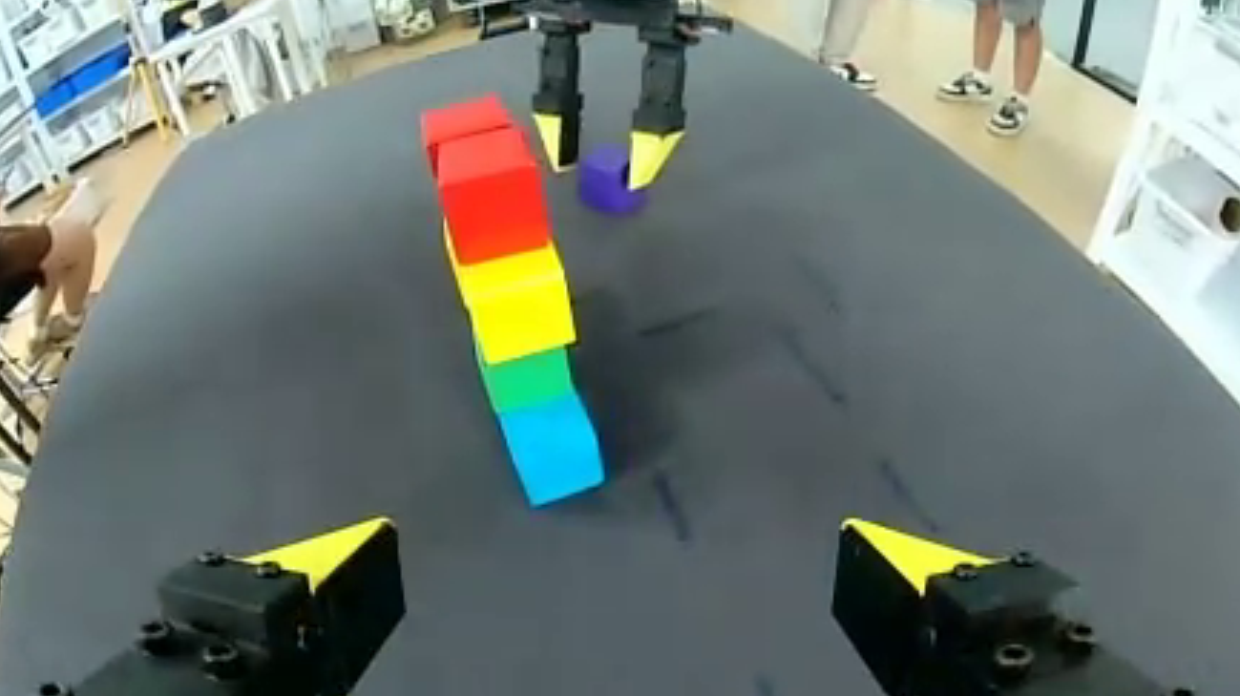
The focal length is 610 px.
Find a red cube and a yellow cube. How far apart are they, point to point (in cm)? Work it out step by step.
Red cube: pixel (491, 187), depth ≈ 17.0 cm
Yellow cube: pixel (516, 296), depth ≈ 17.8 cm
Difference across the image ≈ 3.2 cm
Depth difference = 17.8 - 17.0 = 0.8 cm
Distance = √(difference across the image² + depth difference²) = √(3.2² + 0.8²) = 3.3 cm
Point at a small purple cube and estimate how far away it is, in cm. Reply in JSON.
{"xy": [605, 193], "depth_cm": 35.0}
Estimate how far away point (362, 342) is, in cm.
29.4
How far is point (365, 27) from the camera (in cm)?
323.9
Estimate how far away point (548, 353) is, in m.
0.194
